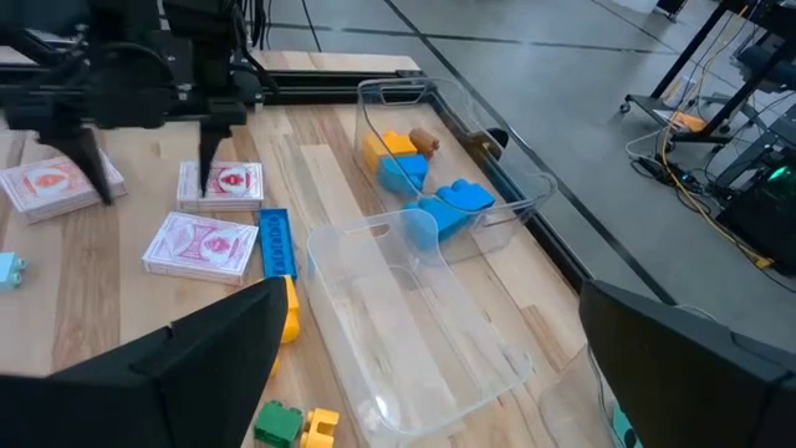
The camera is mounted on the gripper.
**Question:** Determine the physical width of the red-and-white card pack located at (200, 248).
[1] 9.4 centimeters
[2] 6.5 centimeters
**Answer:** 1

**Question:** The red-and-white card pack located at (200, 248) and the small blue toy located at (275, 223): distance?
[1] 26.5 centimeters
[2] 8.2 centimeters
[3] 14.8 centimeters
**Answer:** 2

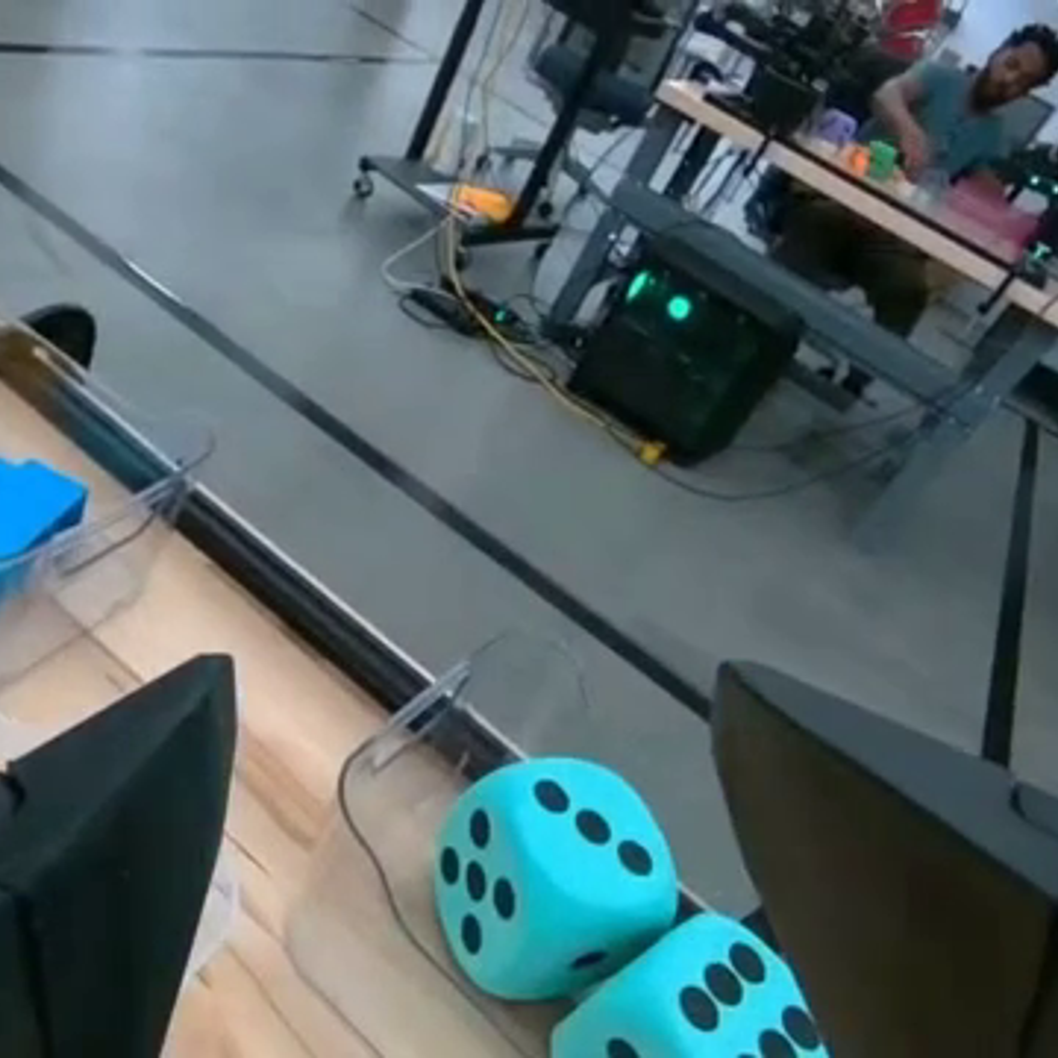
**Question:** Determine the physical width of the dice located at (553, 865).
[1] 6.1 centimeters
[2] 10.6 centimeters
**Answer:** 2

